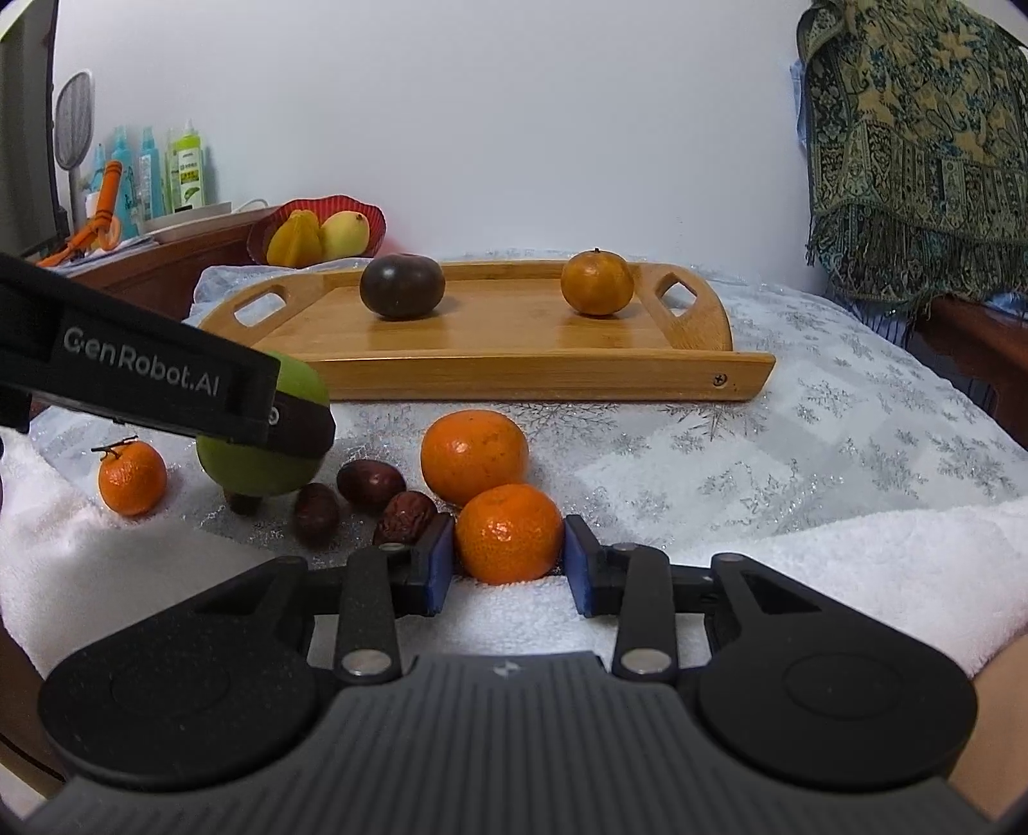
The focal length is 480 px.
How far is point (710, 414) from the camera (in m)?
0.23
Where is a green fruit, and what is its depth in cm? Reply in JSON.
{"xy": [248, 471], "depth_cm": 14.7}
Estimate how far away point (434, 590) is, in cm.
9.6
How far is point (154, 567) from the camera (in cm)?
14.2
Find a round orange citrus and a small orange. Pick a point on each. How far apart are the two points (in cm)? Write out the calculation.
Round orange citrus: at (133, 474), depth ≈ 17.0 cm
Small orange: at (508, 532), depth ≈ 12.3 cm
Difference across the image ≈ 17.4 cm
Depth difference = 17.0 - 12.3 = 4.7 cm
Straight-line distance = √(difference across the image² + depth difference²) = √(17.4² + 4.7²) = 18.0 cm
